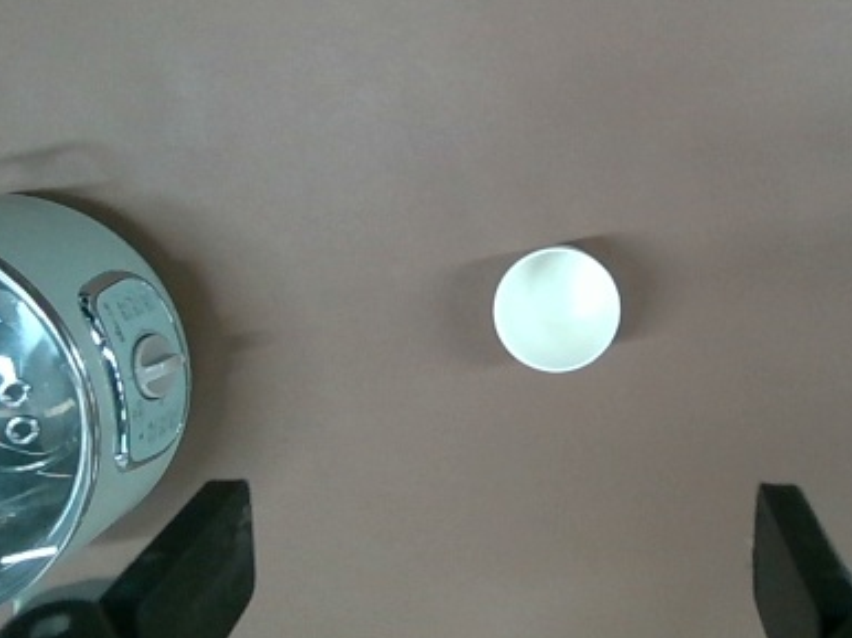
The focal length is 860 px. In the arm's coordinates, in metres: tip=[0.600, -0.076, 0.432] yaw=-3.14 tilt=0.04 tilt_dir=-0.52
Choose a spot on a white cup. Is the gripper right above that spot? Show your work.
White cup: pixel (557, 307)
Spot straight below the gripper: (561, 254)
Gap right in the image ≈ -0.004 m
Gap up in the image ≈ -0.037 m
Image right, in the arm's axes = (cos(yaw), sin(yaw)) = (cos(-3.14), sin(-3.14)) = (-1.000, -0.002)
Image up, in the arm's axes = (-sin(yaw), cos(yaw)) = (0.002, -1.000)
Move = gap right × image right + gap up × image up = -0.004 × (-1.000, -0.002) + (-0.037) × (0.002, -1.000) = (0.004, 0.037) m
Target = tip + move = (0.600, -0.076) + (0.004, 0.037) = (0.604, -0.039) m
Distance to move = √(0.004² + 0.037²) = 0.037 m
Lined up (within 0.02 m)? 0.037 ≥ 0.02, so no
